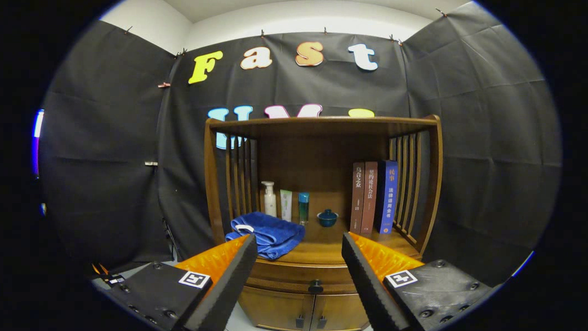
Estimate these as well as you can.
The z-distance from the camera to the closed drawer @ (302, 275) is 36.3 cm.
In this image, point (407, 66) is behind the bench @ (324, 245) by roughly 48.5 cm.
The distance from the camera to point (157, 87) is 96.3 cm.
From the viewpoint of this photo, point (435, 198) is 30.4 cm away.
